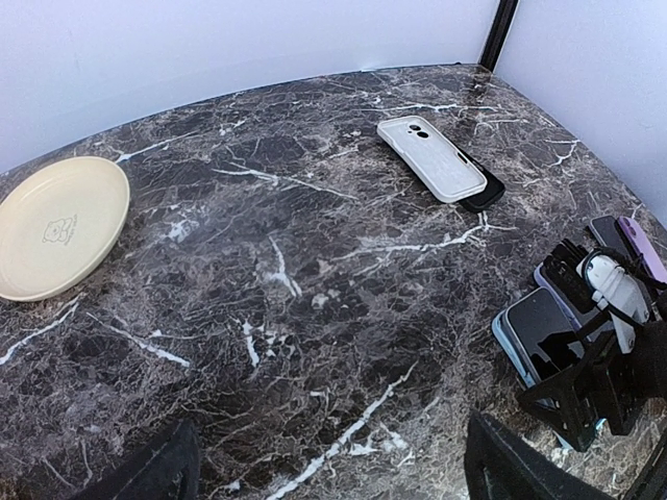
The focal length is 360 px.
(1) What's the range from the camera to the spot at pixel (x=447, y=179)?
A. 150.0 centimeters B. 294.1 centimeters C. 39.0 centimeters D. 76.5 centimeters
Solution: C. 39.0 centimeters
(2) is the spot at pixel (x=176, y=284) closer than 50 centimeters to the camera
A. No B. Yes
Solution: B. Yes
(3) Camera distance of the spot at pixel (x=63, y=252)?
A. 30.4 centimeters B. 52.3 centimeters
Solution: A. 30.4 centimeters
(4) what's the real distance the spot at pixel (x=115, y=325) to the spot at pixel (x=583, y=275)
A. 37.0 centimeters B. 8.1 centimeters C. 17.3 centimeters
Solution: A. 37.0 centimeters
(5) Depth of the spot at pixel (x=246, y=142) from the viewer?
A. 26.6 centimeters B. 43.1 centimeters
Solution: B. 43.1 centimeters
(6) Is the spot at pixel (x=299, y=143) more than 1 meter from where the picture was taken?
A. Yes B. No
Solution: B. No
